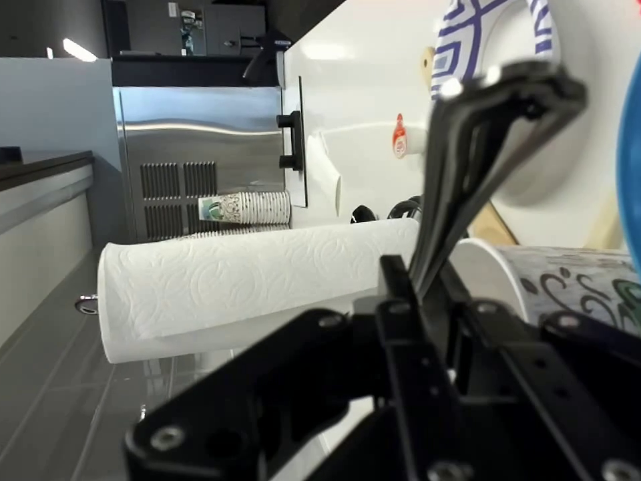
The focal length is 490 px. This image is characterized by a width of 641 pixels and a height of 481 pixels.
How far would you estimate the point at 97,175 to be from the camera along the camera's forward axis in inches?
65.66

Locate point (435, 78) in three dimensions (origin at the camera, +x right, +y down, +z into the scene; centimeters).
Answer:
(9.9, -13.9, 42.1)

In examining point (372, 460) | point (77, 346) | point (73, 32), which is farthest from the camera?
point (73, 32)

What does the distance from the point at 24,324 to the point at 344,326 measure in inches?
48.52

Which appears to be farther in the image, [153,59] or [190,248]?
[153,59]

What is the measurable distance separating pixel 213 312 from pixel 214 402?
32.5 cm

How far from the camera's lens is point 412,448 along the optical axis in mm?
72

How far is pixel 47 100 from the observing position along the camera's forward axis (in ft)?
5.225

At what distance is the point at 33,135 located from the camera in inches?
63.44

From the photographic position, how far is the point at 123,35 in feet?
19.209

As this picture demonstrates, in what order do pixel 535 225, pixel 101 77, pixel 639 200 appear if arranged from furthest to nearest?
pixel 101 77 > pixel 535 225 > pixel 639 200

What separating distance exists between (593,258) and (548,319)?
0.445 ft

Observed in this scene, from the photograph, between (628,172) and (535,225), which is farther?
(535,225)

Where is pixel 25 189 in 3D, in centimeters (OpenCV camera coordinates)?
(-65.6, -11.4, 109.6)

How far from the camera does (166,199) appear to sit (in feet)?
4.443

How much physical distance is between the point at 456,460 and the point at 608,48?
0.300m

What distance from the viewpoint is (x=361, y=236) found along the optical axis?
45.5cm

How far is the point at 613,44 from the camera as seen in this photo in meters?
0.283

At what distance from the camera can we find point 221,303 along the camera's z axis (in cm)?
41.0

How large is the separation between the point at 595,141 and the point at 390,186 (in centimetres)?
34.3

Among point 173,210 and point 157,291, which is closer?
point 157,291

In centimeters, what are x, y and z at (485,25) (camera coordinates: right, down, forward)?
(13.0, -17.0, 38.6)

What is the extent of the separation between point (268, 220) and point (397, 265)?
47.70 inches
